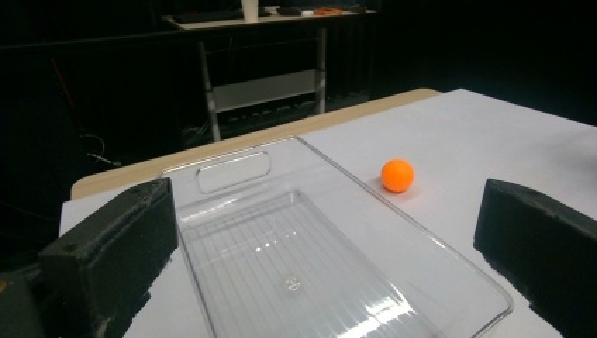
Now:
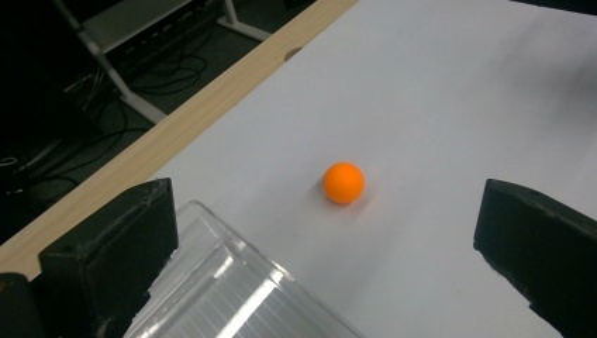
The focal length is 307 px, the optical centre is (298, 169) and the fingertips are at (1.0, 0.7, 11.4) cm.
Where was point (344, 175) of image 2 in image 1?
[398, 167]
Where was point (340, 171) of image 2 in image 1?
[395, 164]
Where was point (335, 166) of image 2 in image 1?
[392, 161]
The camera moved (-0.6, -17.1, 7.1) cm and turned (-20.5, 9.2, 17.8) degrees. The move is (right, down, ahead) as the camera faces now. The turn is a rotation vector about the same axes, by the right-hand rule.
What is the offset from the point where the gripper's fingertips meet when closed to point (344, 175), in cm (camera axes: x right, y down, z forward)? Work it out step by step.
Same point in image 1: (398, 167)
Lens distortion: small
Without the rotation = (398, 167) rotated by (20.5, -9.2, -17.8) degrees = (329, 31)
Parallax in y = 31 − 175 = -144 px
Pixels from centre = 31 − 169 = -138 px
Depth = (focal length × move down − pixels from centre × move ahead) ÷ parallax = (307 × (-17.1) − (-138) × 7.1) ÷ (-144) = (-5249.7 − (-979.8)) ÷ (-144) = -4269.9 ÷ (-144) = 29.7 cm
Right of the camera = (x − centre x) × depth ÷ focal length = (344 − 298) × 29.7 ÷ 307 = 4.5 cm
Down from the camera = (y − centre y) × depth ÷ focal length = (175 − 169) × 29.7 ÷ 307 = 0.6 cm
From the fingertips = (right, down, depth) − fingertips = (4.5, 0.6, 29.7) − (1.0, 0.7, 11.4) = (3.5, -0.1, 18.3) cm
Would the fingertips close on that exact spot? no
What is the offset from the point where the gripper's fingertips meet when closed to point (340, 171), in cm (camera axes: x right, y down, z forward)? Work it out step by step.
Same point in image 1: (395, 164)
Lens distortion: small
Without the rotation = (395, 164) rotated by (20.5, -9.2, -17.8) degrees = (325, 28)
Parallax in y = 28 − 171 = -143 px
Pixels from centre = 28 − 169 = -141 px
Depth = (focal length × move down − pixels from centre × move ahead) ÷ parallax = (307 × (-17.1) − (-141) × 7.1) ÷ (-143) = (-5249.7 − (-1001.1)) ÷ (-143) = -4248.6 ÷ (-143) = 29.7 cm
Right of the camera = (x − centre x) × depth ÷ focal length = (340 − 298) × 29.7 ÷ 307 = 4.1 cm
Down from the camera = (y − centre y) × depth ÷ focal length = (171 − 169) × 29.7 ÷ 307 = 0.2 cm
From the fingertips = (right, down, depth) − fingertips = (4.1, 0.2, 29.7) − (1.0, 0.7, 11.4) = (3.1, -0.5, 18.3) cm
Would the fingertips close on that exact spot? no
